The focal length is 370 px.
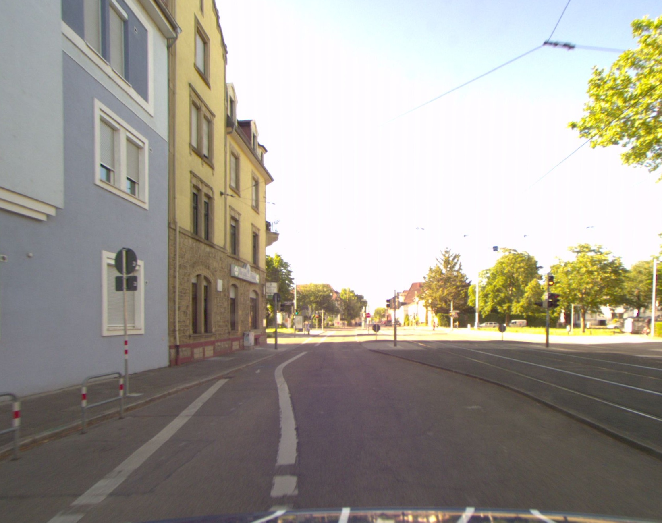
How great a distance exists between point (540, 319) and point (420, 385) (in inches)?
2969

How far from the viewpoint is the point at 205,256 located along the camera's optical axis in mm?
16065

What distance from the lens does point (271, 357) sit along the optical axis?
1729cm

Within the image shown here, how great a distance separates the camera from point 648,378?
8966 mm

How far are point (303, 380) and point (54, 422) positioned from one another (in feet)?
19.1

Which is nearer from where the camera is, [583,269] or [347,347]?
[347,347]

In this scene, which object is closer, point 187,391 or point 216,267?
point 187,391

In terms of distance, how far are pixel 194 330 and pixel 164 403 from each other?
751cm

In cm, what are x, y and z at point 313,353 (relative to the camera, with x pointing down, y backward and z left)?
(489, -1891, 94)

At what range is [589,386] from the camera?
782 cm

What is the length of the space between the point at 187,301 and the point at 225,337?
384 cm

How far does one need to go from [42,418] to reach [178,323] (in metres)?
7.11

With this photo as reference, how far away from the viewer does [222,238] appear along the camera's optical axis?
1812 centimetres

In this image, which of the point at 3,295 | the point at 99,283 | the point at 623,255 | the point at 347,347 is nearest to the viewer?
the point at 3,295

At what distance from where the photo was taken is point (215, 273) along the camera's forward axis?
17001mm

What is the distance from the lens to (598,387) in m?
7.83

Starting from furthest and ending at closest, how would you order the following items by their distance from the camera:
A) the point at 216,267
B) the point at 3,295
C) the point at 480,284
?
the point at 480,284 > the point at 216,267 > the point at 3,295

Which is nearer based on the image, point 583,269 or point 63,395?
point 63,395

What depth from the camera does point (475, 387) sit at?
27.1 ft

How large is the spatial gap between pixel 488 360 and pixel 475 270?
155 ft

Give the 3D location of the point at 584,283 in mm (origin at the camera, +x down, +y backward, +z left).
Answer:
(2048, -32998, -23367)

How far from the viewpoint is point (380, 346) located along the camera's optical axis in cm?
2178

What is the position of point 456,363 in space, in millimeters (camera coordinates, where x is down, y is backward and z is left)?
(3577, -12264, -4416)
